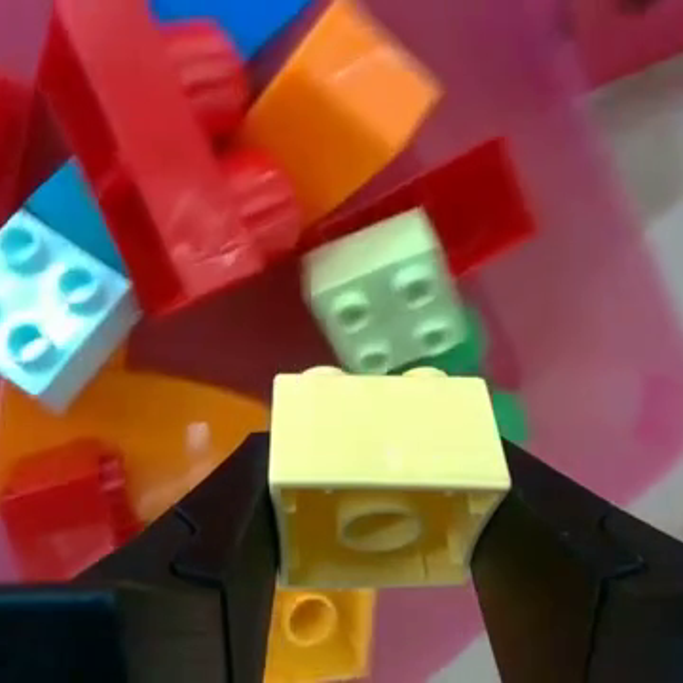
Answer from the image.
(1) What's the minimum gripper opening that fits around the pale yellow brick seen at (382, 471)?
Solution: It measures about 3 cm.
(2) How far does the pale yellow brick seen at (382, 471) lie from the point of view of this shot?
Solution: It's roughly 8 cm from the lens.
